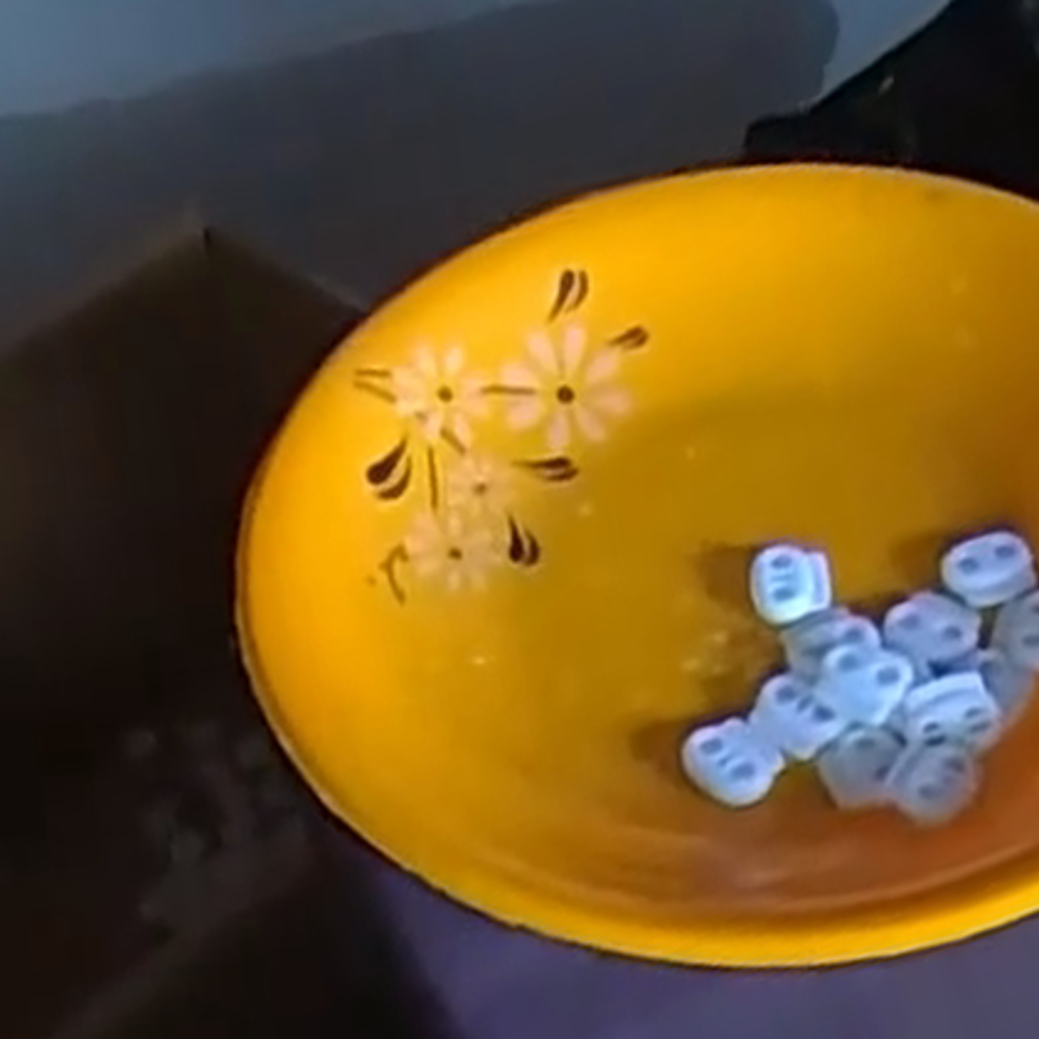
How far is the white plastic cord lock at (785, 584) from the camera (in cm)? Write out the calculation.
Edge pixels: (748, 584), (832, 584)
Actual size: about 2.0 cm
Apparent size = 832 - 748 = 84 px
Focal length: about 1890 px
Depth = focal length * actual size / apparent size = 1890 * 2.0 / 84 = 45.0 cm
